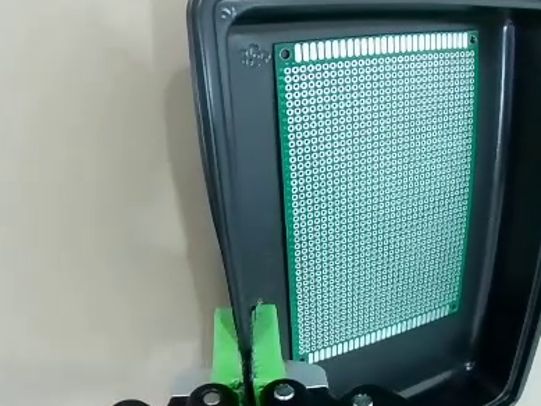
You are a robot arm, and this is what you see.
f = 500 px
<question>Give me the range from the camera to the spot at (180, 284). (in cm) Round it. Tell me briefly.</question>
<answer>Depth: 15 cm.</answer>
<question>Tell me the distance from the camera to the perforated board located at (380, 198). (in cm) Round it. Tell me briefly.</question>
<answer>The depth is 16 cm.</answer>
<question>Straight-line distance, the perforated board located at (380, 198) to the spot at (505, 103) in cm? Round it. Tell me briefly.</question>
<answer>6 cm or so.</answer>
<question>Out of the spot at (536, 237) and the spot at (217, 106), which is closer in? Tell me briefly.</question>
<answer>That's the spot at (217, 106).</answer>
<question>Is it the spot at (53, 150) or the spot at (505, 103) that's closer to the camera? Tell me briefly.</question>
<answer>The spot at (53, 150).</answer>
